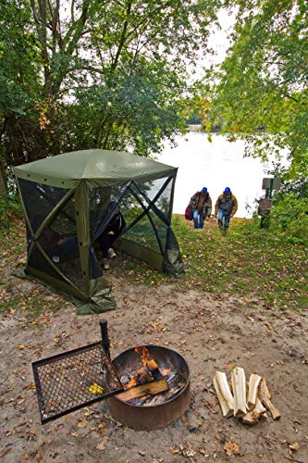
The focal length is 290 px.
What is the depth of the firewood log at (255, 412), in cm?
277.2
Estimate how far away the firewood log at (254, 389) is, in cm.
301.8
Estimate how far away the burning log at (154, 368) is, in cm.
297.1
